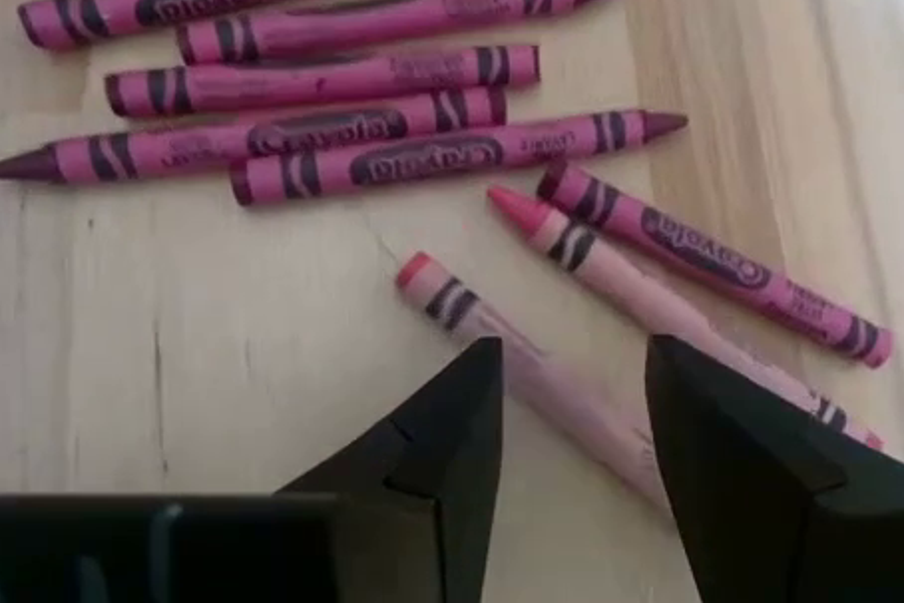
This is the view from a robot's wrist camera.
Given the pale pink crayon located at (616, 440) and the pink-red crayon located at (72, 18), the closer one to the gripper is the pale pink crayon.
